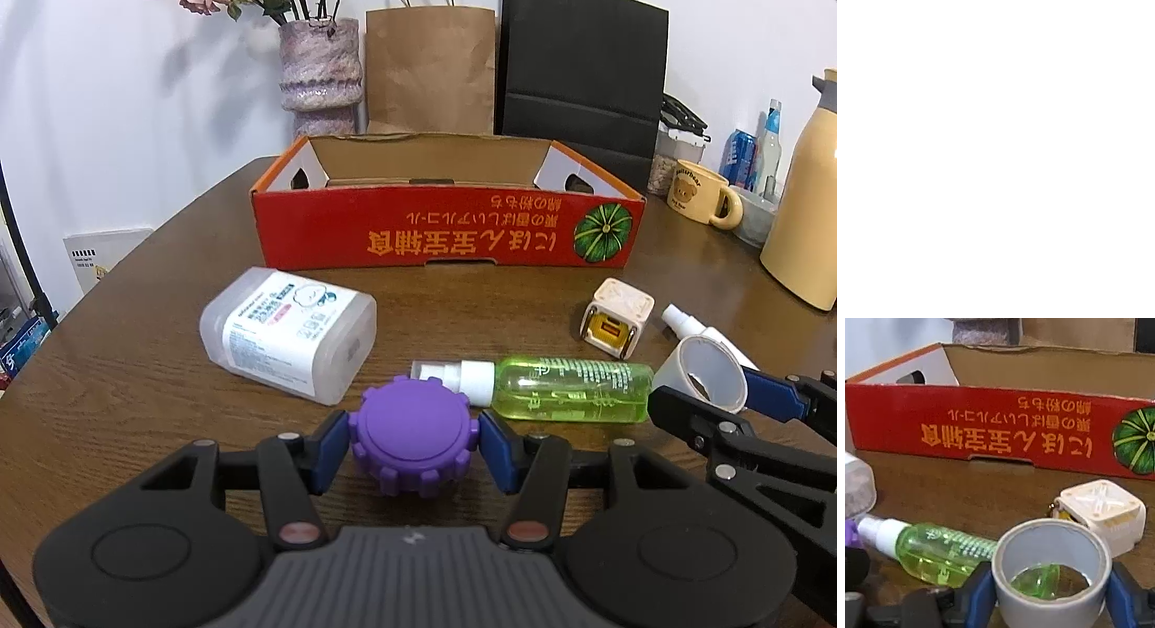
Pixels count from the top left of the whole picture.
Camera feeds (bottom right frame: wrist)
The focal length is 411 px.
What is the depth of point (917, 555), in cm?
20.6
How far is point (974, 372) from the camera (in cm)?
56.4
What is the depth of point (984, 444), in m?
0.354
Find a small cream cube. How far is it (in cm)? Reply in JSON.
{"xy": [1103, 515], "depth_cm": 23.1}
